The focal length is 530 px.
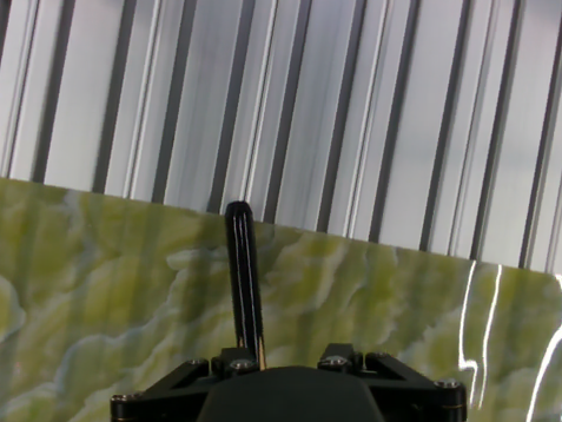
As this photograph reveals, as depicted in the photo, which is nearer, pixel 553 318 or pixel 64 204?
pixel 64 204

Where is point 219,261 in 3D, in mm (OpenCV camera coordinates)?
(-44, 36, 382)

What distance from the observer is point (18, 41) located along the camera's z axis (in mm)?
368

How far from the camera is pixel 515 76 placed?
407 millimetres

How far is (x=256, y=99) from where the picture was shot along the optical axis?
0.386 metres

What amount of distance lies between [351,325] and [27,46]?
0.984ft

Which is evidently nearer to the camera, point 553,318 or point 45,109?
point 45,109

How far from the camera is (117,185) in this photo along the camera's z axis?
0.375 metres

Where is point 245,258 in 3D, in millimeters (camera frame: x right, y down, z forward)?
(-24, 33, 363)

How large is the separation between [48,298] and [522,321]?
0.349 metres

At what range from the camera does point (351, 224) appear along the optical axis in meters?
0.394

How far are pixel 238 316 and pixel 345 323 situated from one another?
84 mm

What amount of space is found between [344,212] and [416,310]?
0.092 meters

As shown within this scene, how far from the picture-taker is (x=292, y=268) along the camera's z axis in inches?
15.29

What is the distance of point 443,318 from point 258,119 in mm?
204

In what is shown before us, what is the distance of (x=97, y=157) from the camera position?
0.374 m

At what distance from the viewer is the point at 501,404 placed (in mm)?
407

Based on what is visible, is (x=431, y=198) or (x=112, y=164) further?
(x=431, y=198)

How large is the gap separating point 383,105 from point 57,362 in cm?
29.6

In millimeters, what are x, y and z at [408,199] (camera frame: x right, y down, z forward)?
(96, -8, 399)

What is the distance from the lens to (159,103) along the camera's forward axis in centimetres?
37.9
